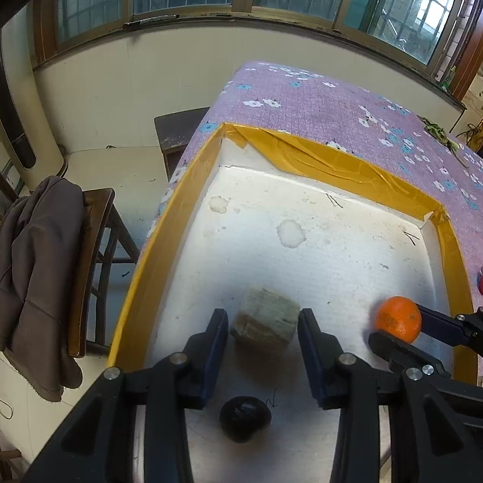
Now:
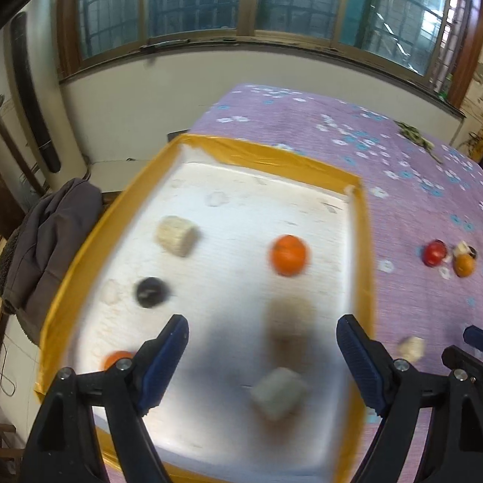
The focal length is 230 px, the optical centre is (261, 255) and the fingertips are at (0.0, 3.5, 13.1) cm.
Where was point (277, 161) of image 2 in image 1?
[359, 177]
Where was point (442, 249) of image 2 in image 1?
out of view
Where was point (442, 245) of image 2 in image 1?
out of view
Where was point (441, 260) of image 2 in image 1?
out of view
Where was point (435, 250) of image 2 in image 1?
out of view
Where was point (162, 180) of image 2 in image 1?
[199, 199]
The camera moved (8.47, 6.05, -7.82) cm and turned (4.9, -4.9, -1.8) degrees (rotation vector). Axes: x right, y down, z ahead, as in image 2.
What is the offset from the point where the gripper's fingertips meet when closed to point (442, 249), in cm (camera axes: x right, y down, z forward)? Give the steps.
Match in image 1: out of view, so can't triangulate
Estimated depth ≈ 21.8 cm
Right of the camera ≈ 22.3 cm
Down from the camera ≈ -0.8 cm
From the fingertips = (right, down, depth) − fingertips = (22.3, -0.8, 21.8) − (0.0, 3.5, 13.1) = (22.3, -4.3, 8.7) cm
Between the fingers? no
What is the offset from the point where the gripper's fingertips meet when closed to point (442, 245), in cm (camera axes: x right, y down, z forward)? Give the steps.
Match in image 1: out of view, so can't triangulate
Estimated depth ≈ 23.2 cm
Right of the camera ≈ 23.8 cm
Down from the camera ≈ -1.3 cm
From the fingertips = (right, down, depth) − fingertips = (23.8, -1.3, 23.2) − (0.0, 3.5, 13.1) = (23.8, -4.8, 10.1) cm
Between the fingers? no
